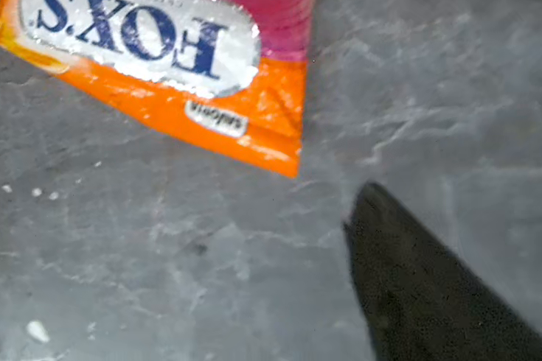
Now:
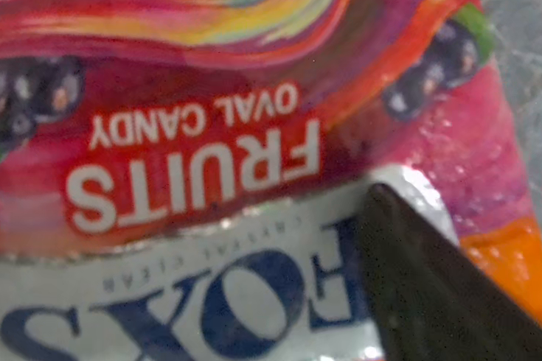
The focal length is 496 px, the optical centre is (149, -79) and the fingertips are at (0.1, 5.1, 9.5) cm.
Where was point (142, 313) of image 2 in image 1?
[98, 3]
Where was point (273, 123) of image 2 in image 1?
out of view
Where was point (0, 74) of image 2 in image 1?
out of view
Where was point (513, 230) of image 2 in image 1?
[289, 64]
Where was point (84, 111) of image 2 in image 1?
out of view
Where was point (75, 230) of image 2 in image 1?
out of view
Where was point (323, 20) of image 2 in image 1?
out of view
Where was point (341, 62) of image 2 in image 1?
out of view
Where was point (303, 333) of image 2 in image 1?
[167, 63]
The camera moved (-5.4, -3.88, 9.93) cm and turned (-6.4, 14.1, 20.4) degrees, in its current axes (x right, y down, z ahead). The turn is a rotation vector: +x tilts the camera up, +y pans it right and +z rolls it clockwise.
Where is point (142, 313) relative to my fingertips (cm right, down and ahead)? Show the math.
Match in image 1: (98, 3)
Lens distortion: small
Without the rotation = (98, 3) rotated by (6.4, -14.1, -20.4) degrees = (-3, -14)
Disparity in y = -14 - 313 = -327 px
Pixels from centre = -14 - (-79) = 65 px
Depth = (focal length * move down - pixels from centre * move ahead) / disparity = (496 * (-3.88) - 65 * 9.93) / (-327) = (-1924.48 - 645.45) / (-327) = -2569.93 / (-327) = 7.9 cm
Right of the camera: about -0.1 cm
Down from the camera: about 5.9 cm
Offset = (right, down, depth) - fingertips = (-0.1, 5.9, 7.9) - (0.1, 5.1, 9.5) = (-0.2, 0.8, -1.6) cm
Would the fingertips close on that exact spot? yes
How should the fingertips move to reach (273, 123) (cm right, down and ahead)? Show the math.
Match in image 1: out of view, so can't triangulate
Estimated depth: about 8.2 cm
Right of the camera: about 2.0 cm
Down from the camera: about 3.1 cm
Offset = (right, down, depth) - fingertips = (2.0, 3.1, 8.2) - (0.1, 5.1, 9.5) = (1.9, -2.0, -1.3) cm
Would the fingertips close on that exact spot? no
